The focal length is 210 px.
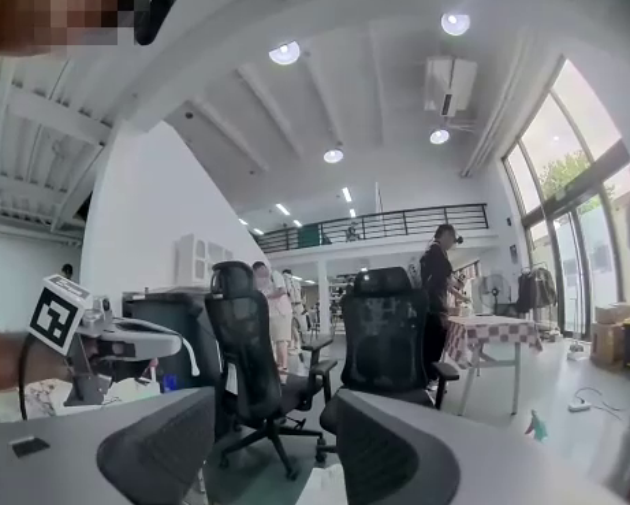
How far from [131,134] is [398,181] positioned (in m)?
6.995

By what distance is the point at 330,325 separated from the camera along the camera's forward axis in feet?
20.410

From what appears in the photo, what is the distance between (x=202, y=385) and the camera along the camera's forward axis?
0.975 m

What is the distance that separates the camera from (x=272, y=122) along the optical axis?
225.01 inches

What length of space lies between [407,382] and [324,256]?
222.96 inches

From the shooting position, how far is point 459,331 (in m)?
1.438

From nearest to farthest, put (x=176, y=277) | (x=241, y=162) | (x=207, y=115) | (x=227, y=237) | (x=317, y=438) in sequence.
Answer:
(x=317, y=438) < (x=176, y=277) < (x=227, y=237) < (x=207, y=115) < (x=241, y=162)

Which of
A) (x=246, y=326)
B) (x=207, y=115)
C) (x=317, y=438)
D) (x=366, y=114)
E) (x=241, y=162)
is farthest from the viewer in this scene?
(x=241, y=162)

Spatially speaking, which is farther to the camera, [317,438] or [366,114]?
[366,114]

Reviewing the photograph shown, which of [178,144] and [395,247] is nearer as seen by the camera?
[178,144]

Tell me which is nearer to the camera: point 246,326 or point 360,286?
point 246,326

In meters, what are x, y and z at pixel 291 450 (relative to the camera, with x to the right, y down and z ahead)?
(-0.086, 1.242, 0.942)

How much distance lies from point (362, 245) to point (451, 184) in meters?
3.457

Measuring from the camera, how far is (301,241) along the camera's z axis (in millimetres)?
7130

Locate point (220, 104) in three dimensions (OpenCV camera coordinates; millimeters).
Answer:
(-2330, -4161, 4806)

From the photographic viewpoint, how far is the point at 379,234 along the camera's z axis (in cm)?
672.7

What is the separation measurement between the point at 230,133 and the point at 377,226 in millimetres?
5263

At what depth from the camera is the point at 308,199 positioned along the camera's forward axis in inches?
283.37

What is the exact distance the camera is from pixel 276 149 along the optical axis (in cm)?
662.8

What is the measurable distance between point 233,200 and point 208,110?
3.524m

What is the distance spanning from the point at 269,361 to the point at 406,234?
630.8 centimetres

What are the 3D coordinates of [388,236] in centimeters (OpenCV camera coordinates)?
(225.9, -53.0, 641.9)

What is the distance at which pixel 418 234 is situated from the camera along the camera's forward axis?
6139 mm
